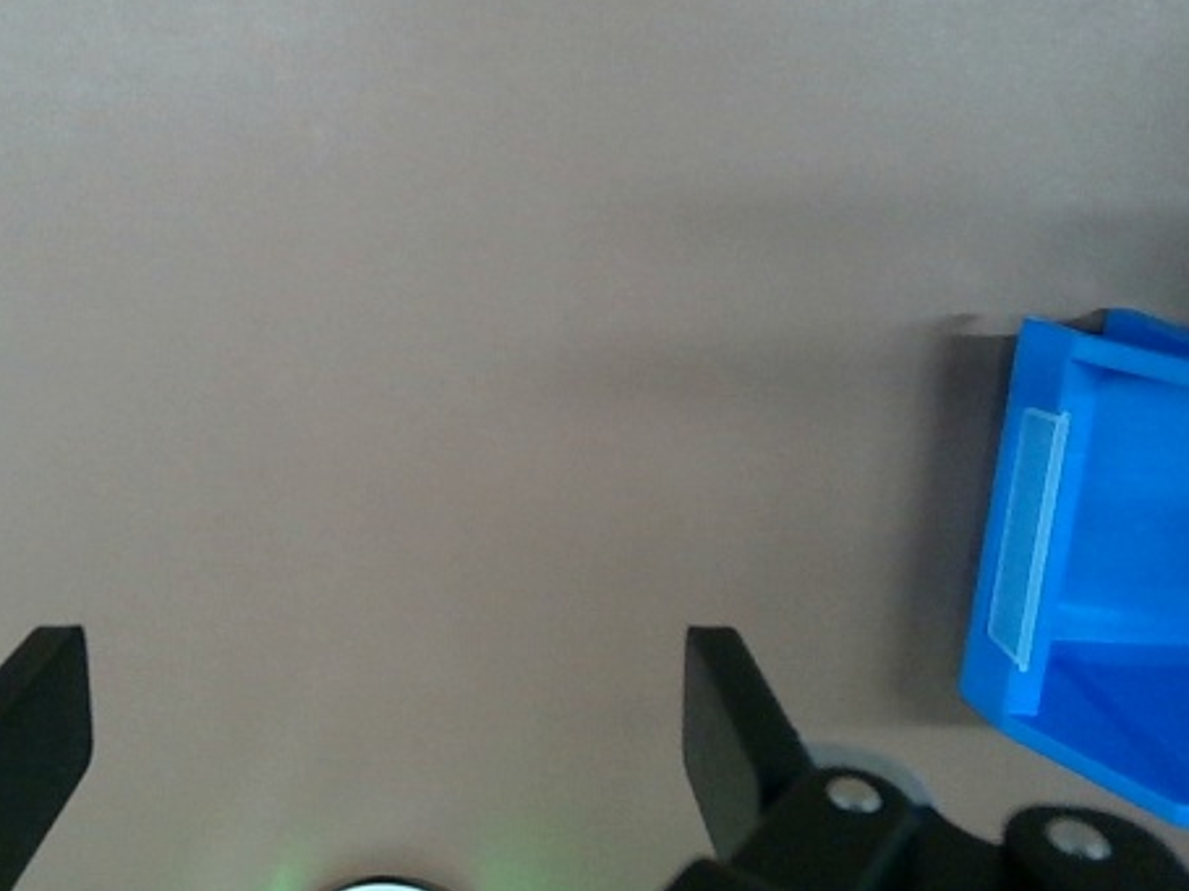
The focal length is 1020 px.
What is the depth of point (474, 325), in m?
0.624
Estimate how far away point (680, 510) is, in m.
0.645
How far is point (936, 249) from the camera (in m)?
0.603
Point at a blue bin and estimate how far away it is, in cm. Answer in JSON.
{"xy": [1127, 607], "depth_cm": 63.9}
